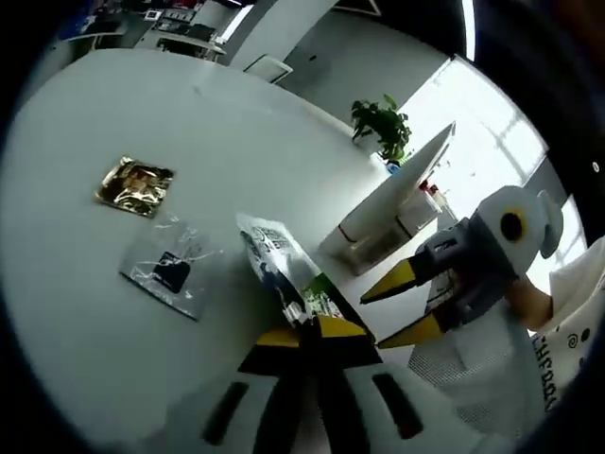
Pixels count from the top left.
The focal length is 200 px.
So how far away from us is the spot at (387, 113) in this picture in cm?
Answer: 82.1
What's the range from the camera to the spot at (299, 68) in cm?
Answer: 251.6
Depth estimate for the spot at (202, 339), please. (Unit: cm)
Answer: 9.3
